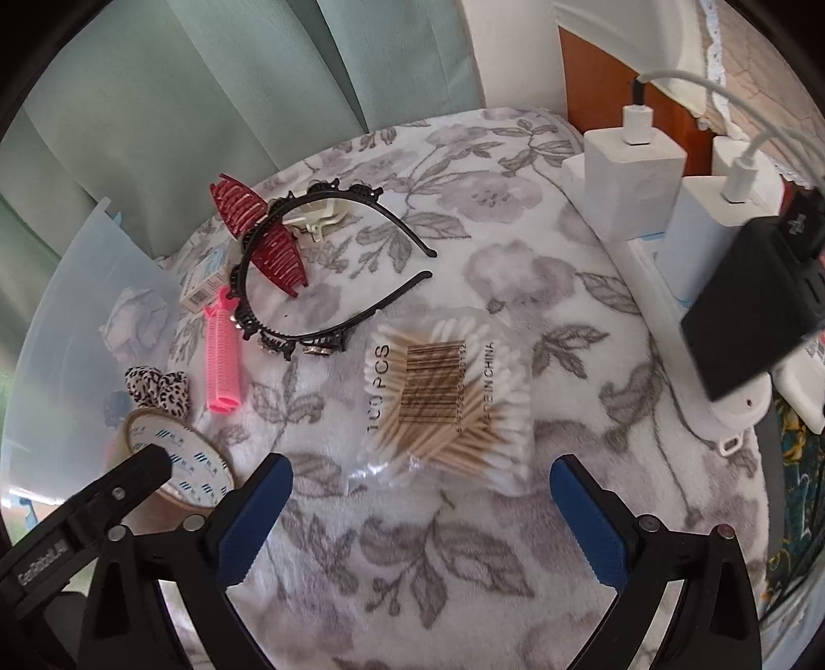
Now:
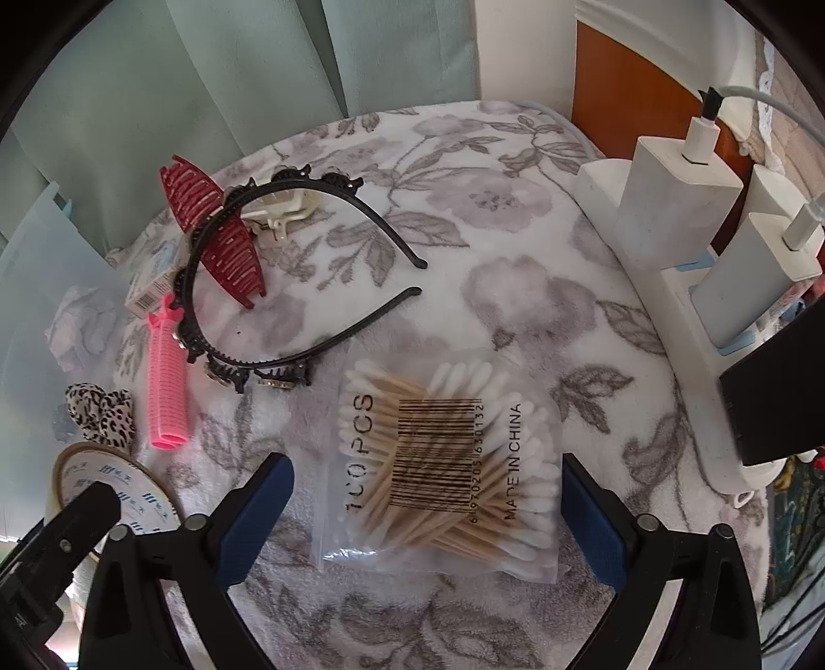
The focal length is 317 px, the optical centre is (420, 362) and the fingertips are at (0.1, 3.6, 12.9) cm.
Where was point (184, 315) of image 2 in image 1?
[240, 302]
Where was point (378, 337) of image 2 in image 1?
[398, 310]
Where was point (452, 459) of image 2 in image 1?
[445, 385]
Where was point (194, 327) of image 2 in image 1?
[248, 311]
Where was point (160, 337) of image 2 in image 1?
[217, 322]
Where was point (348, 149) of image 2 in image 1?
[371, 161]
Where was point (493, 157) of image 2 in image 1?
[493, 160]
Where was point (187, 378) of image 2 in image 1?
[241, 353]
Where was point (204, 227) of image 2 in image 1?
[253, 232]
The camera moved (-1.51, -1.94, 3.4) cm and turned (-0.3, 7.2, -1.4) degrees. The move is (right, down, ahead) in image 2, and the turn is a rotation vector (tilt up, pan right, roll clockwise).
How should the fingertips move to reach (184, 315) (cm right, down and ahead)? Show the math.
Same point in image 1: (240, 302)
Lens distortion: too large to triangulate
Depth ~ 13.6 cm
Right of the camera ~ -12.8 cm
Down from the camera ~ -2.6 cm
Offset = (right, down, depth) - fingertips = (-12.8, -2.6, 13.6) - (0.1, 3.6, 12.9) = (-12.9, -6.2, 0.7) cm
Is that point where the fingertips would close? no
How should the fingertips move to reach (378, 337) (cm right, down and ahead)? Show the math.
Same point in image 1: (398, 310)
Lens distortion: small
Without the rotation = (398, 310) rotated by (0.3, -7.2, 1.4) degrees = (359, 306)
Shift in y = 306 - 337 = -31 px
Pixels from centre = 306 - 362 = -56 px
Depth = (focal length * move down - pixels from centre * move ahead) / shift = (317 * (-1.94) - (-56) * 3.4) / (-31) = (-614.98 - (-190.4)) / (-31) = -424.58 / (-31) = 13.7 cm
Right of the camera = (x - centre x) * depth / focal length = (378 - 420) * 13.7 / 317 = -1.8 cm
Down from the camera = (y - centre y) * depth / focal length = (337 - 362) * 13.7 / 317 = -1.1 cm
Offset = (right, down, depth) - fingertips = (-1.8, -1.1, 13.7) - (0.1, 3.6, 12.9) = (-1.9, -4.7, 0.8) cm
Is that point where the fingertips would close? no
